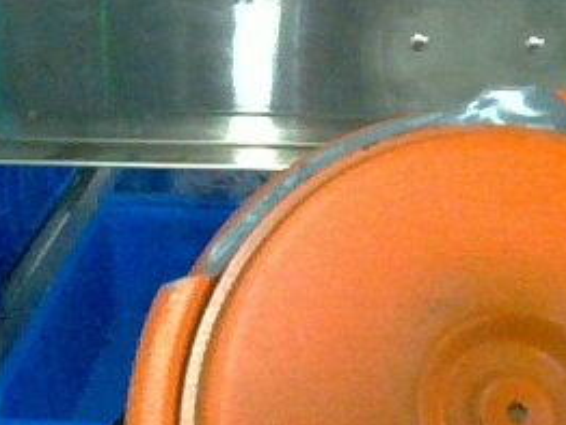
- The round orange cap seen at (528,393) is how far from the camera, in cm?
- about 7.3 centimetres
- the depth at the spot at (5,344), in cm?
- about 105.7 centimetres
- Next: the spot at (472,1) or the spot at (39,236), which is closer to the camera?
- the spot at (472,1)
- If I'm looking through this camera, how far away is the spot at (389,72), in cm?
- about 42.6 centimetres
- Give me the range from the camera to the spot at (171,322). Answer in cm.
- about 7.3 centimetres
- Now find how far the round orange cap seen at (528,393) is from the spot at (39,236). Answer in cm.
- about 129.6 centimetres
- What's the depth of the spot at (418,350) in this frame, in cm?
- about 7.4 centimetres
